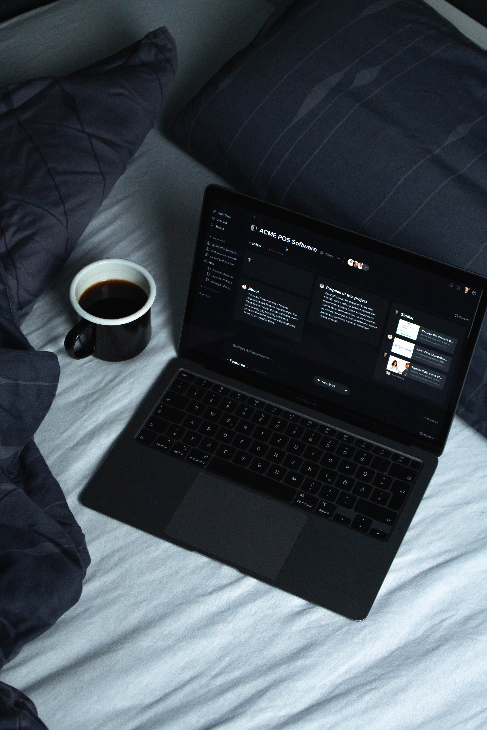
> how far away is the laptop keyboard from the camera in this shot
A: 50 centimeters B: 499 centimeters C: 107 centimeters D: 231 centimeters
C: 107 centimeters
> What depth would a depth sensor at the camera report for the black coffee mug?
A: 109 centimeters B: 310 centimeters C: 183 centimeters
A: 109 centimeters
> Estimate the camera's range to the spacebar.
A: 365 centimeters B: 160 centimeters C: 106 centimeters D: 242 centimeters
C: 106 centimeters
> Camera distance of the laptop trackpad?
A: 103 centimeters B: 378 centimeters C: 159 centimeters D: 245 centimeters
A: 103 centimeters
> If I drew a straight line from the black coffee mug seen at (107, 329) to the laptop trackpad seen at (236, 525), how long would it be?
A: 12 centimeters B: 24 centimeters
B: 24 centimeters
